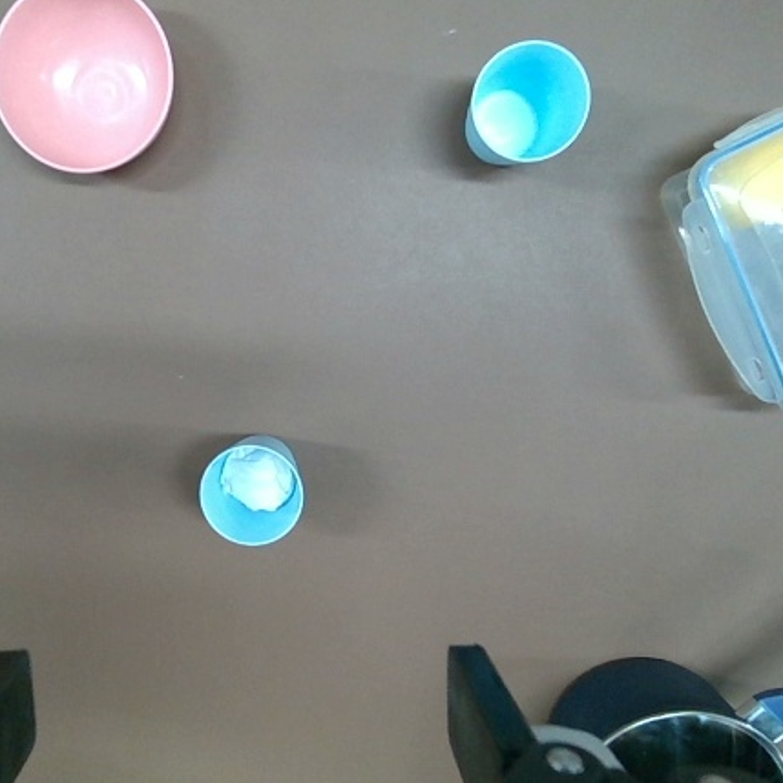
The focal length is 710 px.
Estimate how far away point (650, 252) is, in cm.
54.7
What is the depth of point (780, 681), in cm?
59.7
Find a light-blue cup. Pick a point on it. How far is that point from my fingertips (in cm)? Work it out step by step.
Where the fingertips would meet: pixel (242, 656), depth ~ 16.4 cm
Light-blue cup: pixel (530, 95), depth ~ 52.5 cm
Ahead = object depth - fingertip depth = 52.5 - 16.4 = 36.1 cm
Right of the fingertips ~ 19.1 cm
Down from the fingertips ~ -28.7 cm
Distance = sqrt(ahead**2 + right**2 + down**2) = sqrt(36.1**2 + 19.1**2 + (-28.7)**2) = 49.9 cm
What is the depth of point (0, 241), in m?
0.58
